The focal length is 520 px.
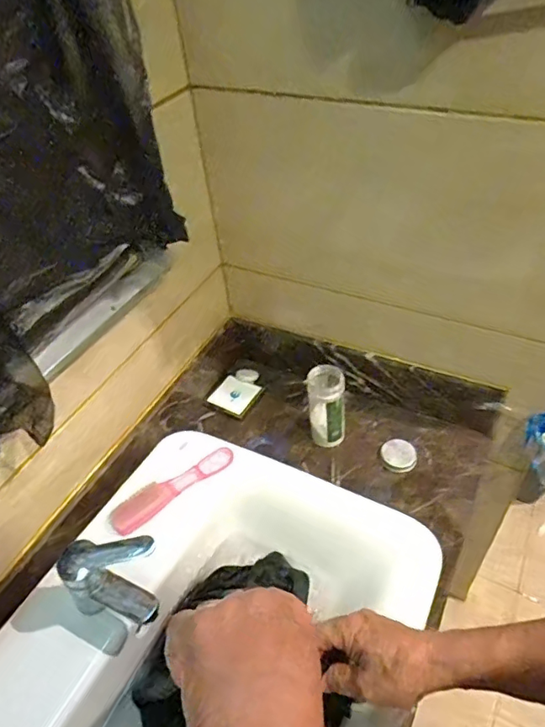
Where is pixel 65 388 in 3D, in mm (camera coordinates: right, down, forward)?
(-320, 38, 798)

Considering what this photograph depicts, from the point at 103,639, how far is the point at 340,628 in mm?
301

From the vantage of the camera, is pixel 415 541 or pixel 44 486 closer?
pixel 415 541

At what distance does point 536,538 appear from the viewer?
57.60 inches

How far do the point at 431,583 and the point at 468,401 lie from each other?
1.058ft

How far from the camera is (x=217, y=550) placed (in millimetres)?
755

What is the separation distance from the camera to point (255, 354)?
40.84 inches

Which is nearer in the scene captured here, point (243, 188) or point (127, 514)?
point (127, 514)

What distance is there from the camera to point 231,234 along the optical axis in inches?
35.77

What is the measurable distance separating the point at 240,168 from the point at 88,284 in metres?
0.327

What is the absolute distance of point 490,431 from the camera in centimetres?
90.2

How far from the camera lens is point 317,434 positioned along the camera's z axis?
91.5 cm

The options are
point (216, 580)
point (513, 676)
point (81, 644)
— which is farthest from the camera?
point (216, 580)

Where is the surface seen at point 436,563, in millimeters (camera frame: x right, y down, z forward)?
(213, 260, 674)

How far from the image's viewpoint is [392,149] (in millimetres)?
685

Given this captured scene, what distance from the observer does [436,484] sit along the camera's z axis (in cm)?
84.6

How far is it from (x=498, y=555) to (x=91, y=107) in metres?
1.461

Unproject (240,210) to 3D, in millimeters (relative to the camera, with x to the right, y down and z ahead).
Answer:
(-54, -257, 870)

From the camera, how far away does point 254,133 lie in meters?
0.754

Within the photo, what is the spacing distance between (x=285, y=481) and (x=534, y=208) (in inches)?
20.37

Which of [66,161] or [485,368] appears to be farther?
[485,368]

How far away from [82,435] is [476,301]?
0.651 metres

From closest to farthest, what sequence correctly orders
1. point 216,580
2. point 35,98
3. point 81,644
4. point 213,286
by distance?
point 35,98 → point 81,644 → point 216,580 → point 213,286
